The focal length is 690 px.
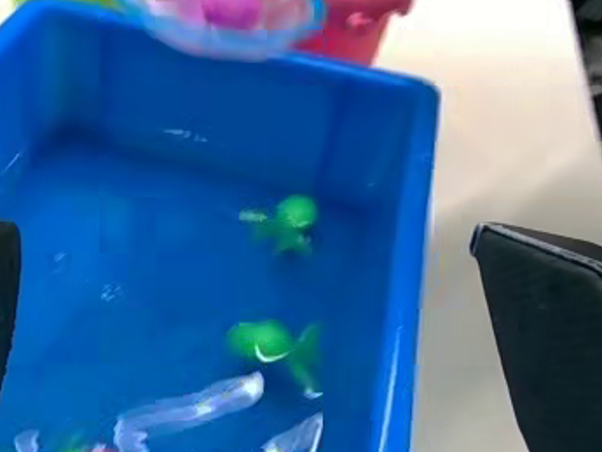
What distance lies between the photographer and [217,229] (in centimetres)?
33.3

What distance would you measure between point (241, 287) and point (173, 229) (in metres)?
0.050

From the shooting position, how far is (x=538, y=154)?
46.9 centimetres

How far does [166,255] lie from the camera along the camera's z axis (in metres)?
0.311

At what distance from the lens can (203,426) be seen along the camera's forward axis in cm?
23.8

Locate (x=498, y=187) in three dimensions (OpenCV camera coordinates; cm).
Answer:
(11.5, -2.2, 43.0)

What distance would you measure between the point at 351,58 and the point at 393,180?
10.0 centimetres

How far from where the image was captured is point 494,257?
9.8cm

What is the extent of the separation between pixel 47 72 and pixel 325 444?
8.60 inches

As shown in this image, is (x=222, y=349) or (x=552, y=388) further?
(x=222, y=349)

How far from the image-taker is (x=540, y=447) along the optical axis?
86mm

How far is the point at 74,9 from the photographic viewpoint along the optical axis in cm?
31.7

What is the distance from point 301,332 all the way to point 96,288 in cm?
8.9

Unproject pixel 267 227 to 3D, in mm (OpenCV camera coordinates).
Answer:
(-17, 1, 333)

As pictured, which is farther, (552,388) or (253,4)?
(253,4)

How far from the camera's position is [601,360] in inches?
2.92

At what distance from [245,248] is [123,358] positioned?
0.294 ft

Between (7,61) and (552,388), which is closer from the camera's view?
(552,388)

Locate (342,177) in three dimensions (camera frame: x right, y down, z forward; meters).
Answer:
(0.018, -0.023, 0.332)

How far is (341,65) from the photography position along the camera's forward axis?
0.318 m

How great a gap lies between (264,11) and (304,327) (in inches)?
5.52
